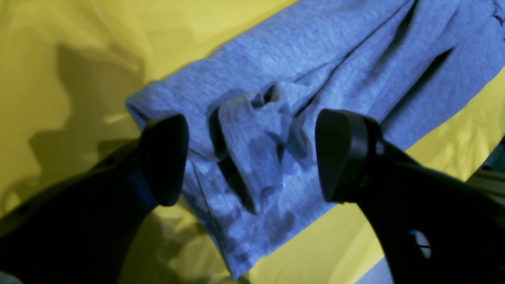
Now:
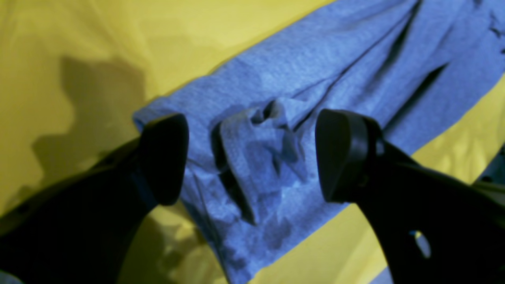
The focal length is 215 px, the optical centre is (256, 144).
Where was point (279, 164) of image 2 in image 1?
[280, 150]
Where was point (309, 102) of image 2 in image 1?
[311, 87]
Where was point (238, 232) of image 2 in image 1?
[239, 221]
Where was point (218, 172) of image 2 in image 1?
[217, 160]
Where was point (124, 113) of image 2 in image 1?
[117, 98]
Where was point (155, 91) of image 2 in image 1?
[149, 76]
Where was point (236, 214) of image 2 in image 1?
[237, 203]
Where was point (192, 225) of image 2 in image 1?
[191, 214]
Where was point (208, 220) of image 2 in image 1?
[208, 209]
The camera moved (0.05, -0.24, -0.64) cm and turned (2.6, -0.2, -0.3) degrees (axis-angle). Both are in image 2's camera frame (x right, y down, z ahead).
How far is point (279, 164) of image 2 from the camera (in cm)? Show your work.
Same point in image 1: (280, 150)
Lens distortion: small
Without the rotation = (280, 150) rotated by (-2.6, 0.2, 0.3) degrees = (281, 160)
Disparity in y = 160 - 164 = -4 px, too small to triangulate
Depth by eye ~ 16.7 cm
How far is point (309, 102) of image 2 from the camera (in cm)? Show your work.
Same point in image 1: (311, 87)
Lens distortion: small
Without the rotation = (311, 87) rotated by (-2.6, 0.2, 0.3) degrees = (311, 98)
Disparity in y = 98 - 102 = -4 px, too small to triangulate
Depth by eye ~ 18.3 cm
